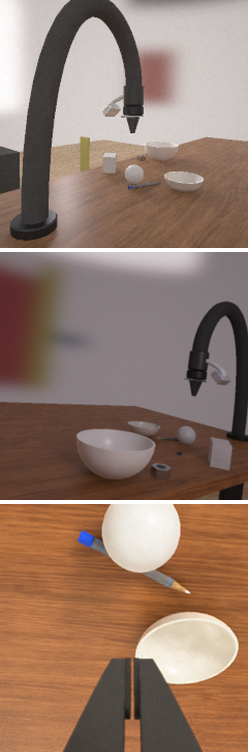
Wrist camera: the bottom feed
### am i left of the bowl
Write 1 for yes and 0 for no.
1

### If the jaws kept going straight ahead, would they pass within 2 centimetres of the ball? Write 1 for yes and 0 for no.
1

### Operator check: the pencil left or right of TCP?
right

